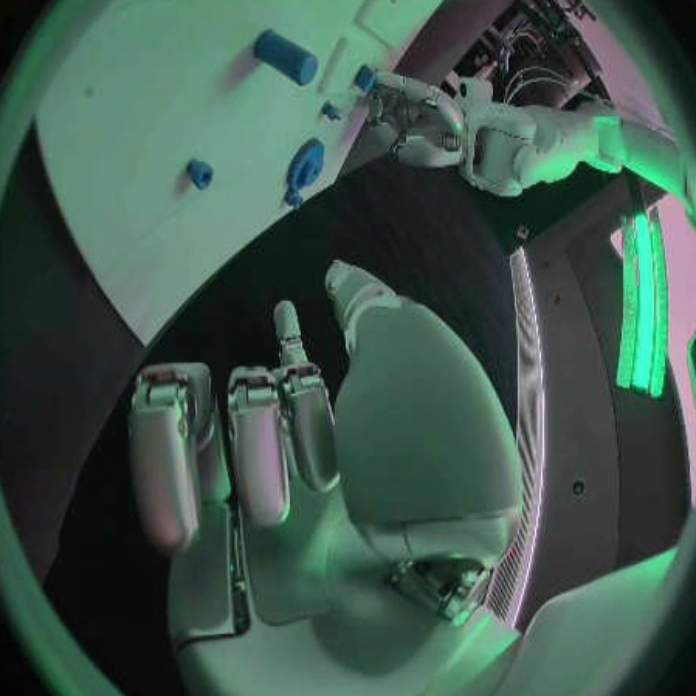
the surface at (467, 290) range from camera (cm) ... 132
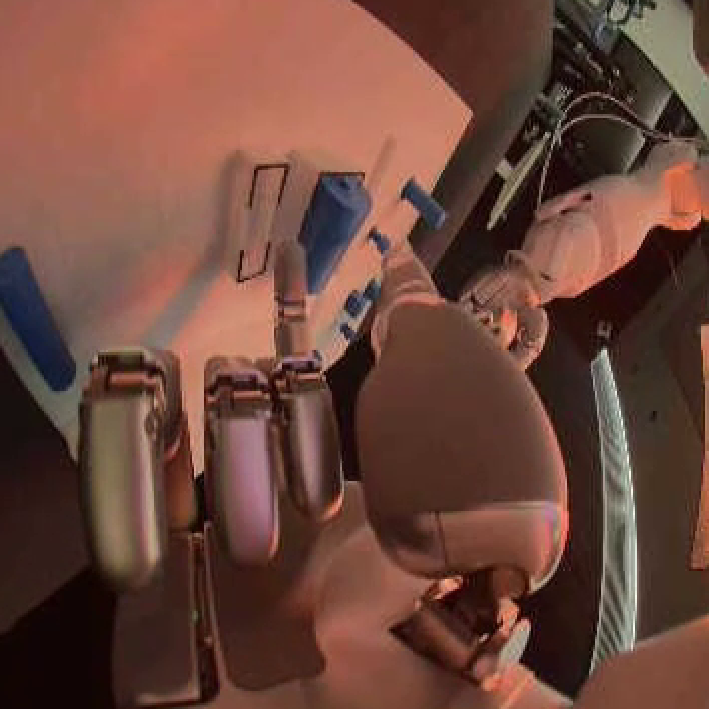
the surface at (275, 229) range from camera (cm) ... 13
